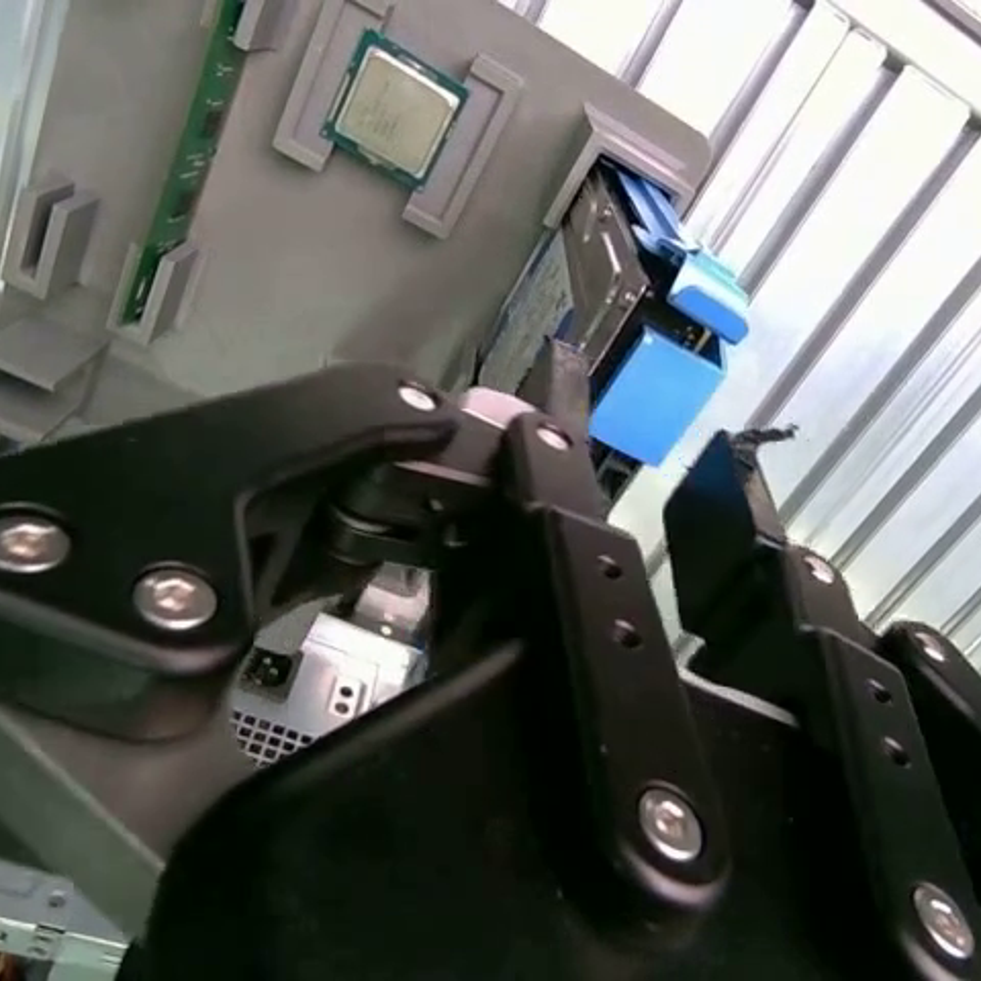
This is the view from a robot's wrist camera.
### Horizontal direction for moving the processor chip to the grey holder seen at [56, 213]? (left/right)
left

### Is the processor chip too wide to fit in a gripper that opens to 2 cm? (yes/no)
Yes

